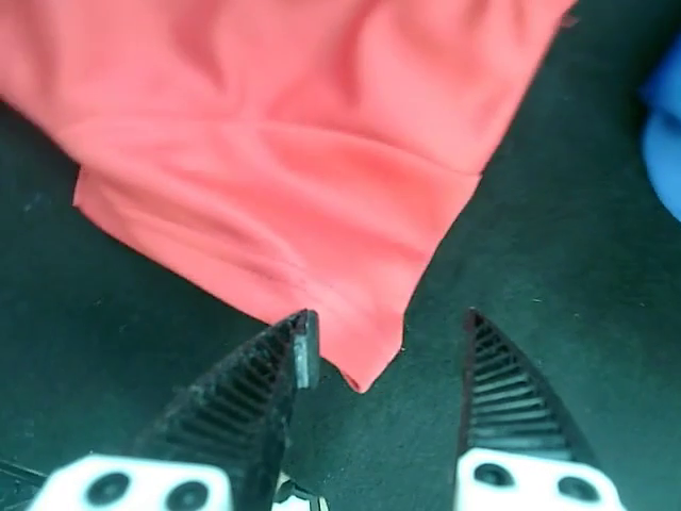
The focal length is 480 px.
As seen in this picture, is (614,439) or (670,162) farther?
(614,439)

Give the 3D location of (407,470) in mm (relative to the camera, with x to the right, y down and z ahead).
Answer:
(34, 104, 228)

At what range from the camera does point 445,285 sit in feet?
0.649

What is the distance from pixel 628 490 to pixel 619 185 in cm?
15.1

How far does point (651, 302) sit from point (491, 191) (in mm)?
85

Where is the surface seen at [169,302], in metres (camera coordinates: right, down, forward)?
(-0.068, 0.023, 0.201)

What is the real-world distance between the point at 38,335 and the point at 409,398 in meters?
0.162

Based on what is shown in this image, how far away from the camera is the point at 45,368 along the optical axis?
0.696 feet

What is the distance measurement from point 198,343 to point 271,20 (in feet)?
0.429

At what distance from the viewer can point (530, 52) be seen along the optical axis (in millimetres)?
168

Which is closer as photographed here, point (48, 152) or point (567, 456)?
point (567, 456)

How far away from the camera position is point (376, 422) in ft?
0.721

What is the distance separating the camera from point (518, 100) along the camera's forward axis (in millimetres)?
174

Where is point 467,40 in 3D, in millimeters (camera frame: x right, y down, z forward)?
(46, -71, 166)

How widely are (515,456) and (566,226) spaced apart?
0.130 meters

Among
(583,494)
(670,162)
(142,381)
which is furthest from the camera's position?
(142,381)

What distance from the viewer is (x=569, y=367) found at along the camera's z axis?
21.0cm

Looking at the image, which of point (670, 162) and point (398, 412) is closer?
point (670, 162)

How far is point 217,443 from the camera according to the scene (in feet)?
0.283

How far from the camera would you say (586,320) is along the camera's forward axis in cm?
20.3

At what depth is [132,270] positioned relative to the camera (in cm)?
19.7

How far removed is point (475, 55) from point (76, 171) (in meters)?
0.152

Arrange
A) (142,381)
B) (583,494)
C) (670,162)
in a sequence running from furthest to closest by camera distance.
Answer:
(142,381)
(670,162)
(583,494)
